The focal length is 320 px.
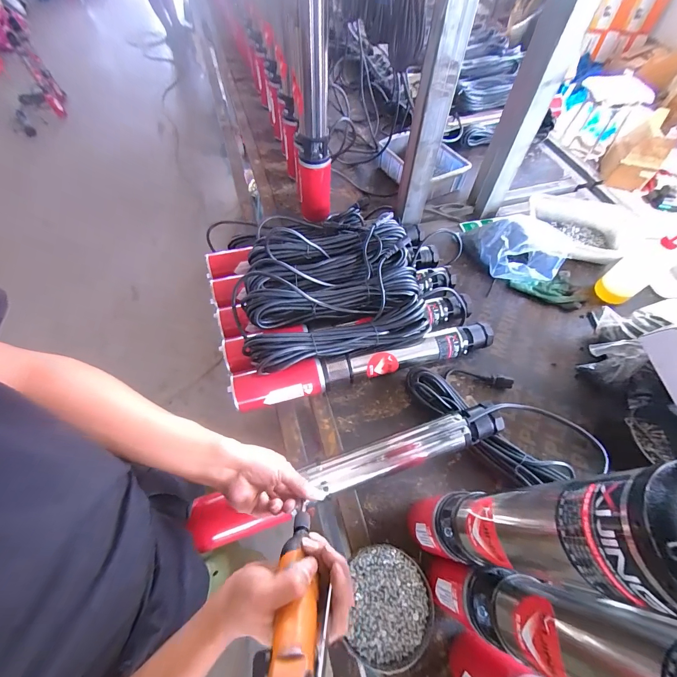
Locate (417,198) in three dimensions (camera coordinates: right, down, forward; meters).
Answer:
(0.191, -0.336, 0.776)

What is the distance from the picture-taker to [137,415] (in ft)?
1.252

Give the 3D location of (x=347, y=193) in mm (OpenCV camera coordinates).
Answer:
(27, -448, 999)

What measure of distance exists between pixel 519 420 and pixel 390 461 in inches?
11.77

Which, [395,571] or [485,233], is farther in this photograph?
[485,233]

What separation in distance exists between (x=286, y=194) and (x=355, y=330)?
610mm

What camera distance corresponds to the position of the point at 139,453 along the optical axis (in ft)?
1.208

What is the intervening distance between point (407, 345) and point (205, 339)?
4.802 ft

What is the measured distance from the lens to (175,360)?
1741 mm

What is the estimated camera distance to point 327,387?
61.2cm

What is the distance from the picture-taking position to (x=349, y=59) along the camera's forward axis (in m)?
1.310

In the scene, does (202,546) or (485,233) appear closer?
(202,546)

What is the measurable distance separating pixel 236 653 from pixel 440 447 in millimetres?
1337

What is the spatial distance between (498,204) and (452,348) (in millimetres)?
537

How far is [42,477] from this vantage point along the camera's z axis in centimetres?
26.2

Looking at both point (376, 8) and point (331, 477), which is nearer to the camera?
point (331, 477)

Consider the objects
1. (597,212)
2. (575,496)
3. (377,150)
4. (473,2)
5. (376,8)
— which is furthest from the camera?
(377,150)

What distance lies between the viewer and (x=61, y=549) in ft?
0.839

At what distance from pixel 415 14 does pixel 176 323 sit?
176.2 centimetres

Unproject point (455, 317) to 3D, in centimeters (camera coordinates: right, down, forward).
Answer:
(26.5, -4.7, 72.6)

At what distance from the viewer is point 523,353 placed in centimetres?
71.4

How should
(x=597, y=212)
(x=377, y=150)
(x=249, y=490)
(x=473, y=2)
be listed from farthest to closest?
(x=377, y=150) > (x=597, y=212) > (x=473, y=2) > (x=249, y=490)

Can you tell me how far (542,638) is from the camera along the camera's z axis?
23.6 cm
